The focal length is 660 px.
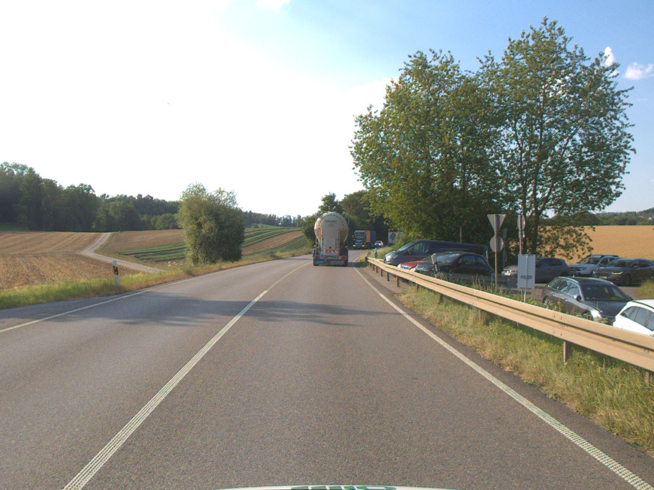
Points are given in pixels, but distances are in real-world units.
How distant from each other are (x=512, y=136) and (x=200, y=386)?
37607mm

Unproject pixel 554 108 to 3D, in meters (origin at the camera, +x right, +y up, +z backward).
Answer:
(14.00, 8.02, -41.10)

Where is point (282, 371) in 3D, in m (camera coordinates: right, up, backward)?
(-0.53, -1.45, -7.91)

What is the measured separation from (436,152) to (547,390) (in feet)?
109

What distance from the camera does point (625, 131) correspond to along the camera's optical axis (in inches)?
1741

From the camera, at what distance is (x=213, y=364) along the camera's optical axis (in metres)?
8.31

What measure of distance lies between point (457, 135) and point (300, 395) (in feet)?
120

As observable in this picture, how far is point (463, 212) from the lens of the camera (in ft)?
133

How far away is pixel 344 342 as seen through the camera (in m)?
10.4

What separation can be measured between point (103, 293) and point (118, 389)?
1407cm

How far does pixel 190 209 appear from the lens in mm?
70625

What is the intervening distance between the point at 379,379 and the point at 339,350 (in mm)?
2083

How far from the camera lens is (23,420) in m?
5.64

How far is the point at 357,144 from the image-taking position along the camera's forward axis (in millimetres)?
45130

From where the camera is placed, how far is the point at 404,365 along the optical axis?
28.5ft

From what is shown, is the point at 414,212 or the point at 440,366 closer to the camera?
the point at 440,366

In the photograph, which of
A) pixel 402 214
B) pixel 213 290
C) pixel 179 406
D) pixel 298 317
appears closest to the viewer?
pixel 179 406

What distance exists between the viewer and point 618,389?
634 centimetres

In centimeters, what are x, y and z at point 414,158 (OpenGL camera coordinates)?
(536, 504, -4049)

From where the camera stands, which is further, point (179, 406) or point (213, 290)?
point (213, 290)

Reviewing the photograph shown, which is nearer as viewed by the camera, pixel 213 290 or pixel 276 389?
pixel 276 389

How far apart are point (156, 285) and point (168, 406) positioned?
61.2ft

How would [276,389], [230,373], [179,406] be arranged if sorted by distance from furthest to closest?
1. [230,373]
2. [276,389]
3. [179,406]
